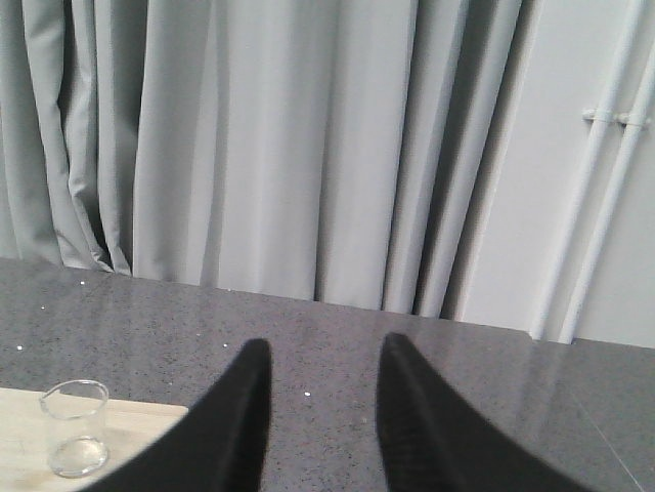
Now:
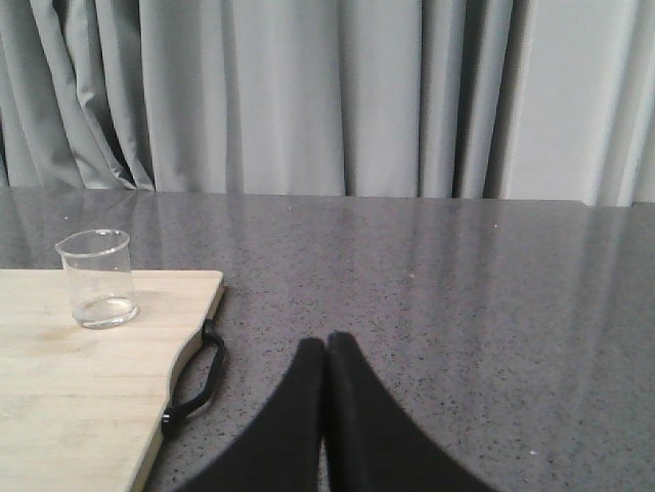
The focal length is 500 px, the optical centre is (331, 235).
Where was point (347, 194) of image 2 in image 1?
[315, 299]
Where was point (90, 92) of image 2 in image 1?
[81, 184]
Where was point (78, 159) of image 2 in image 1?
[60, 237]
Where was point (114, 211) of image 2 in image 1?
[89, 302]
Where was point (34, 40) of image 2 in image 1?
[33, 128]
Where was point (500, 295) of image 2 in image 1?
hidden
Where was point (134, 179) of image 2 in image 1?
[113, 264]
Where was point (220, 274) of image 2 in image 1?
[186, 410]
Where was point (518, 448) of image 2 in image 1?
out of view
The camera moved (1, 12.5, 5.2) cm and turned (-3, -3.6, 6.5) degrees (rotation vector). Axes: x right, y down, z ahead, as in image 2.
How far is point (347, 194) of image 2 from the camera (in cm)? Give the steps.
Same point in image 1: (315, 299)
Lens distortion: small
Corrected for the turn = (315, 299) rotated by (3, 3.6, -6.5) degrees = (352, 272)
Parallax in y = 272 − 194 = 78 px
Pixels from centre = 272 − 235 = 37 px
Depth = (focal length × move down − pixels from centre × move ahead) / parallax = (500 × 12.5 − 37 × 5.2) / 78 = (6250 − 192.4) / 78 = 6057.6 / 78 = 77.7 cm
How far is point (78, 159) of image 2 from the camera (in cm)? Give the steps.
Same point in image 1: (60, 237)
Lens distortion: small
Corrected for the turn = (60, 237) rotated by (3, 3.6, -6.5) degrees = (100, 239)
Parallax in y = 239 − 159 = 80 px
Pixels from centre = 239 − 235 = 4 px
Depth = (focal length × move down − pixels from centre × move ahead) / parallax = (500 × 12.5 − 4 × 5.2) / 80 = (6250 − 20.8) / 80 = 6229.2 / 80 = 77.9 cm
